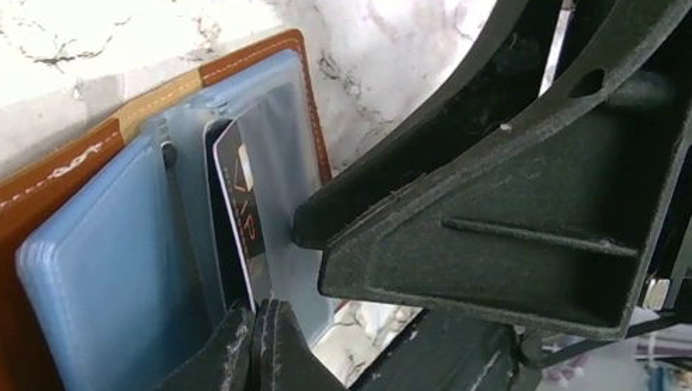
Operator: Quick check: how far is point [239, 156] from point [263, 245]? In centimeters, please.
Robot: 2.7
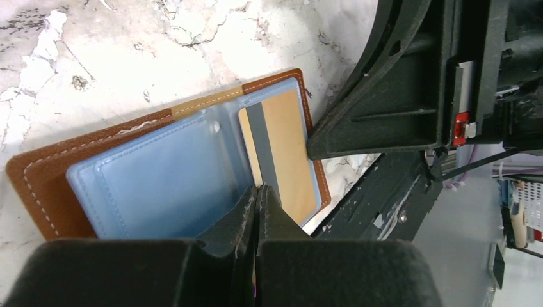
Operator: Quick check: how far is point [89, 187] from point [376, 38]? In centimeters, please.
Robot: 17.2
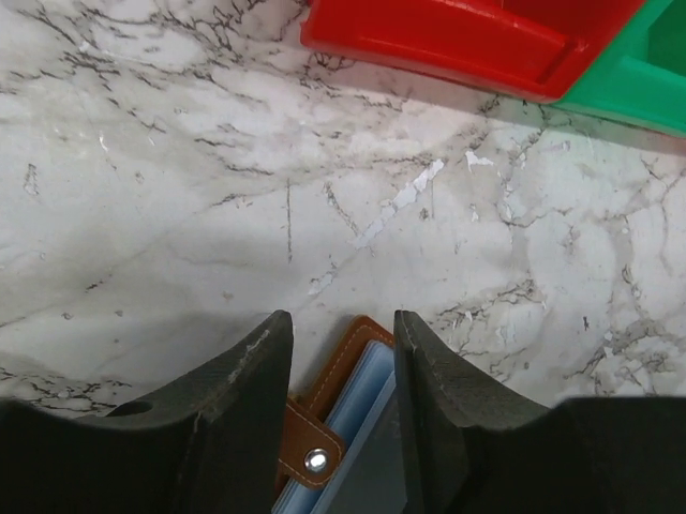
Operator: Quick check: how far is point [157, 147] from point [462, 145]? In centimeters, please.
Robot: 13.3
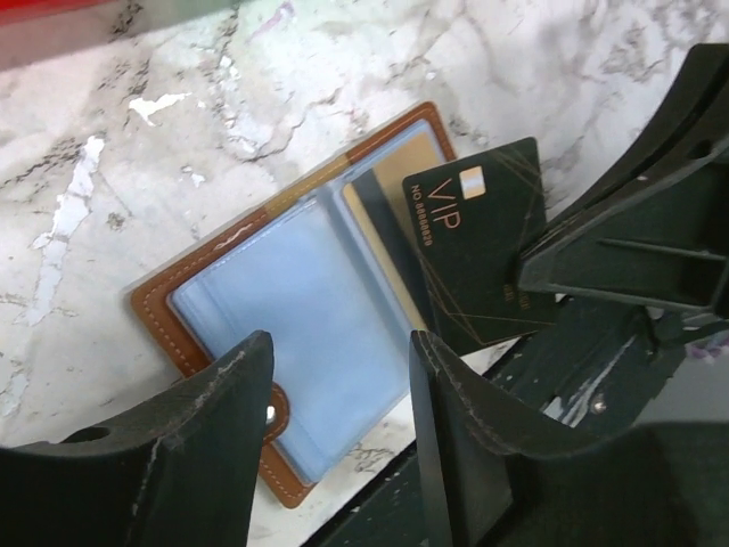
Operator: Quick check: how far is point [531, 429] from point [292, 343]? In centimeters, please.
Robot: 11.9
